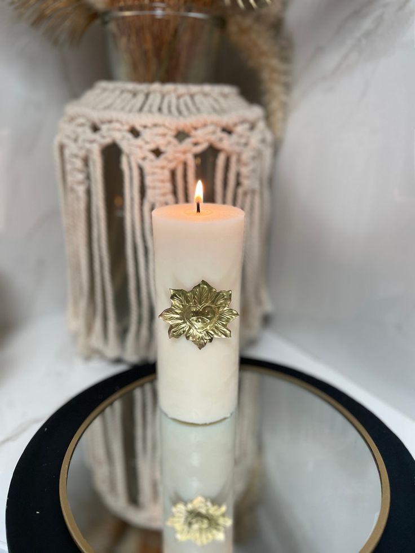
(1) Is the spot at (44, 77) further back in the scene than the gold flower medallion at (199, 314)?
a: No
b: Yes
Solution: b
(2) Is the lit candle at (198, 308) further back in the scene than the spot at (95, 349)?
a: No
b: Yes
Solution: a
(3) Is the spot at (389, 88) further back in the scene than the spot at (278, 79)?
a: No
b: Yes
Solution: a
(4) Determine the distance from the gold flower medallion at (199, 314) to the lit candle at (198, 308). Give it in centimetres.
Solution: 0.5 centimeters
